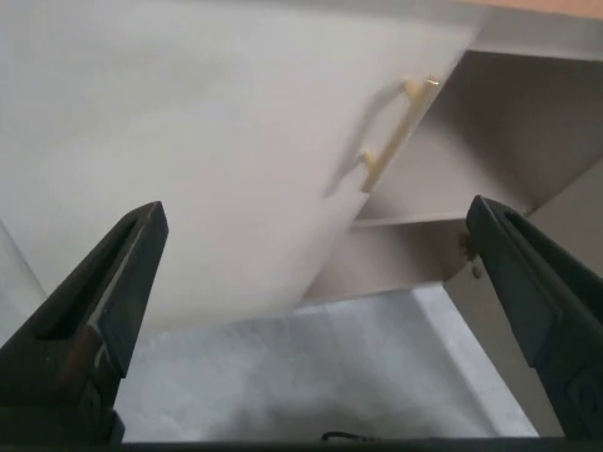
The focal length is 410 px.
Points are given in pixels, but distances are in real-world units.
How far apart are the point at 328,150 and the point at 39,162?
0.26m

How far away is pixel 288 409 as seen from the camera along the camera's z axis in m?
0.84

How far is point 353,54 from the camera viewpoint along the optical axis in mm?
318

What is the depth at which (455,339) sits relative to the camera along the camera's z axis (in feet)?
3.42

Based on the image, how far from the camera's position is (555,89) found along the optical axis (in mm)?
657

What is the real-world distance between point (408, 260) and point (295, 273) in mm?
362

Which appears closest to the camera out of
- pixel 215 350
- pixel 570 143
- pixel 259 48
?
pixel 259 48

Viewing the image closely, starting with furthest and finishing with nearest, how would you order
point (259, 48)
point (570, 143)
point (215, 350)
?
point (215, 350)
point (570, 143)
point (259, 48)

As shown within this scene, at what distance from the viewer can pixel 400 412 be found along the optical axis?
35.35 inches

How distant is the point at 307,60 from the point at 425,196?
1.305ft

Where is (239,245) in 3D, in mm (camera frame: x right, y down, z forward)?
(-83, 26, 537)

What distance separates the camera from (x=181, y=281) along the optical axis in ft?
1.92

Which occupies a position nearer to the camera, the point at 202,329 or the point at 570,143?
the point at 570,143

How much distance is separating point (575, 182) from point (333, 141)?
45.2cm

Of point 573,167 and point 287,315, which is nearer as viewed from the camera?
point 573,167

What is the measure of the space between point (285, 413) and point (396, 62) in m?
0.73

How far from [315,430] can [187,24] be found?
797 mm

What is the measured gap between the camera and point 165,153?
0.36 meters

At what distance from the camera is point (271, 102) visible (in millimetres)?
339

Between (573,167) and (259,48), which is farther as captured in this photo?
(573,167)

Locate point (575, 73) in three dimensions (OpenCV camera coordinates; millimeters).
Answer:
(414, -231, 627)

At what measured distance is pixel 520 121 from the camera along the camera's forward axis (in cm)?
72.2

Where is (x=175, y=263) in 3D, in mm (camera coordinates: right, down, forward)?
(-166, 48, 530)
